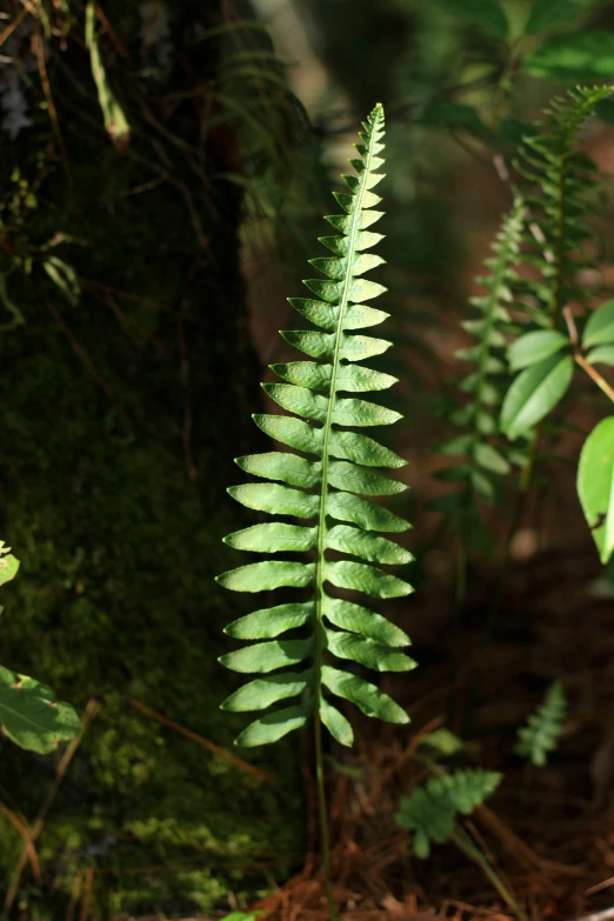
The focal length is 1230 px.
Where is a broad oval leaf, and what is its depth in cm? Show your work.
Location: (599, 486)
Endpoints: (598, 425), (602, 562)
Size in pixels = sqrt((602 - 598)^2 + (562 - 425)^2) = 137 px
Actual size: about 5.2 cm
Depth = focal length * actual size / size in pixels = 1230 * 5.2 / 137 = 46.7 cm
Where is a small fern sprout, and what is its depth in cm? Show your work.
Location: (485, 385)
Endpoints: (464, 542), (518, 199)
Size in pixels = sqrt((518 - 464)^2 + (542 - 199)^2) = 347 px
Actual size: about 16.5 cm
Depth = focal length * actual size / size in pixels = 1230 * 16.5 / 347 = 58.5 cm
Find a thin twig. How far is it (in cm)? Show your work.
Location: (49, 799)
Endpoints: (5, 912), (94, 700)
Size in pixels = sqrt((94 - 5)^2 + (912 - 700)^2) = 230 px
Actual size: about 9.8 cm
Depth = focal length * actual size / size in pixels = 1230 * 9.8 / 230 = 52.4 cm
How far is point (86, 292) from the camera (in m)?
0.533
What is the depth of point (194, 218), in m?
0.554
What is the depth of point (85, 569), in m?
0.529
